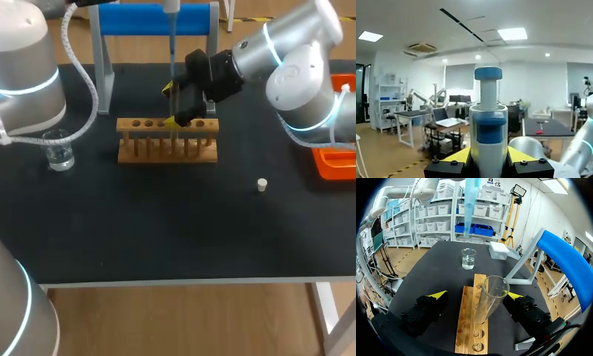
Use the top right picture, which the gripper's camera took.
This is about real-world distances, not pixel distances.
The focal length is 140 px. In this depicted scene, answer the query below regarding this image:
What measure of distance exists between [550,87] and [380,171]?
5470mm

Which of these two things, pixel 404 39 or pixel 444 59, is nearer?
pixel 404 39

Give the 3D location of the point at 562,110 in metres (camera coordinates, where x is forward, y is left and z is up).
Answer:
(4.202, -3.089, -0.751)

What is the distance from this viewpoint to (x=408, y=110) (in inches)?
185.19

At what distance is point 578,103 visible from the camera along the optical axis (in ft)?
13.168

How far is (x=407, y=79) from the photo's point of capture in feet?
15.672

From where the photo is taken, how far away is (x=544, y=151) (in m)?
1.981

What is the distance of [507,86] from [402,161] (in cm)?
436.8

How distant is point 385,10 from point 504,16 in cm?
215.8

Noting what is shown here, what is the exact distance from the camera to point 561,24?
7.108 ft

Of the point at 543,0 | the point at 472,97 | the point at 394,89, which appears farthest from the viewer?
the point at 472,97

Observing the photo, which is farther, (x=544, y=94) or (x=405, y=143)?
(x=544, y=94)

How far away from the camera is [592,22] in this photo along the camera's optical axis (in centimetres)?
169.8

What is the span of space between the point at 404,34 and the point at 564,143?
389.1cm

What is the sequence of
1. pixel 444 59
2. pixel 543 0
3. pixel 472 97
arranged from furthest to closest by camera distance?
pixel 472 97 > pixel 444 59 > pixel 543 0

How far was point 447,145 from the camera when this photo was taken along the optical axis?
258.9 centimetres

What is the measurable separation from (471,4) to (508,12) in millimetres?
660

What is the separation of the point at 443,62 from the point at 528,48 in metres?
3.520

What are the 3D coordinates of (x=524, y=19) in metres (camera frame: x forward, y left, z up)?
(2.295, -0.906, 1.323)

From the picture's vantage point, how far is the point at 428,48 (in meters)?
4.109

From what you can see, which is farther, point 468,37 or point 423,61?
point 423,61

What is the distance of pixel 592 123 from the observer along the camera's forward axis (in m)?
0.392

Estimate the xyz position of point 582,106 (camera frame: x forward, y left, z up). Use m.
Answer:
(3.951, -3.843, -0.610)
